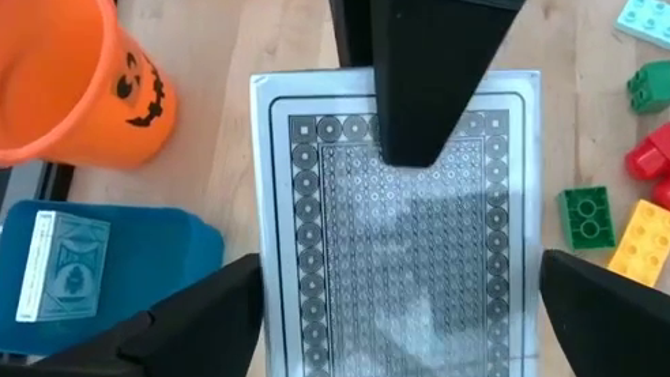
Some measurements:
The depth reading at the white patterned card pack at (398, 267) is 10.1 centimetres.
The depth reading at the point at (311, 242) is 9.8 centimetres.
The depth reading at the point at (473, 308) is 10.3 centimetres.
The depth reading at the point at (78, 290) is 40.7 centimetres.
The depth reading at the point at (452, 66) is 8.7 centimetres.
